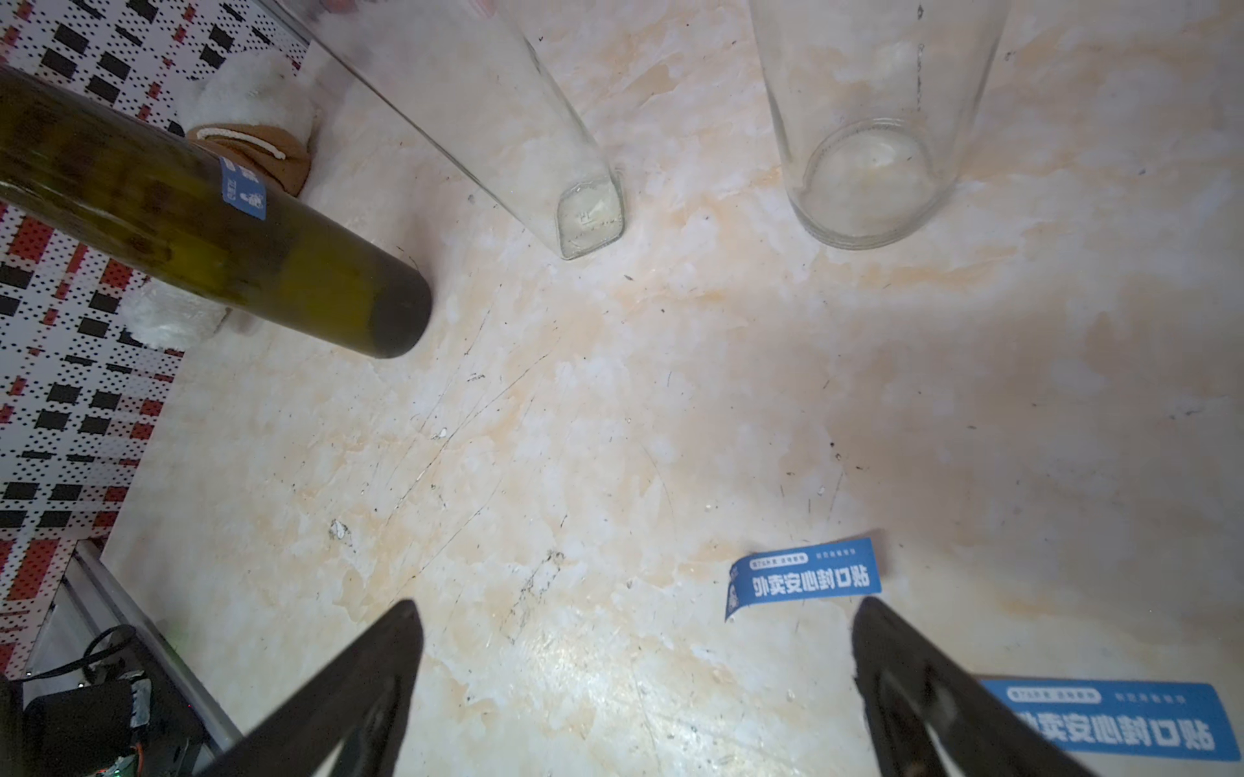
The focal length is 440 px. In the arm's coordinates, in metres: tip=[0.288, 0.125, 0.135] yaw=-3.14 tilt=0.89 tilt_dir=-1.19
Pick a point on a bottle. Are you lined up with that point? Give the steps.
Bottle: pixel (153, 201)
Going straight down, the gripper lands at: (741, 587)
Offset right in the picture ≈ -0.250 m
Offset up in the picture ≈ 0.166 m
Picture right, in the arm's axes = (cos(yaw), sin(yaw)) = (cos(-3.14), sin(-3.14)) = (-1.000, -0.002)
Picture up, in the arm's axes = (-sin(yaw), cos(yaw)) = (0.002, -1.000)
Move = offset right * picture right + offset up * picture up = -0.250 * (-1.000, -0.002) + 0.166 * (0.002, -1.000) = (0.250, -0.166) m
Goal = tip + move = (0.288, 0.125) + (0.250, -0.166) = (0.538, -0.041) m
Length of the move = sqrt(0.250^2 + (-0.166)^2) = 0.300 m
Lined up (within 0.02 m)? 0.300 >= 0.02, so no
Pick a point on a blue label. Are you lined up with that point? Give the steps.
Blue label: pixel (836, 568)
Going straight down, the gripper lands at: (741, 587)
Offset right in the picture ≈ 0.042 m
Offset up in the picture ≈ 0.009 m
Picture right, in the arm's axes = (cos(yaw), sin(yaw)) = (cos(-3.14), sin(-3.14)) = (-1.000, -0.002)
Picture up, in the arm's axes = (-sin(yaw), cos(yaw)) = (0.002, -1.000)
Move = offset right * picture right + offset up * picture up = 0.042 * (-1.000, -0.002) + 0.009 * (0.002, -1.000) = (-0.042, -0.009) m
Goal = tip + move = (0.288, 0.125) + (-0.042, -0.009) = (0.246, 0.116) m
Length of the move = sqrt((-0.042)^2 + (-0.009)^2) = 0.043 m
Lined up (within 0.02 m)? 0.043 >= 0.02, so no
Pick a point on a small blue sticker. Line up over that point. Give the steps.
Small blue sticker: pixel (243, 192)
Going straight down, the gripper lands at: (741, 587)
Offset right in the picture ≈ -0.247 m
Offset up in the picture ≈ 0.195 m
Picture right, in the arm's axes = (cos(yaw), sin(yaw)) = (cos(-3.14), sin(-3.14)) = (-1.000, -0.002)
Picture up, in the arm's axes = (-sin(yaw), cos(yaw)) = (0.002, -1.000)
Move = offset right * picture right + offset up * picture up = -0.247 * (-1.000, -0.002) + 0.195 * (0.002, -1.000) = (0.247, -0.195) m
Goal = tip + move = (0.288, 0.125) + (0.247, -0.195) = (0.535, -0.070) m
Length of the move = sqrt(0.247^2 + (-0.195)^2) = 0.315 m
Lined up to begin with (within 0.02 m)? 0.315 >= 0.02, so no
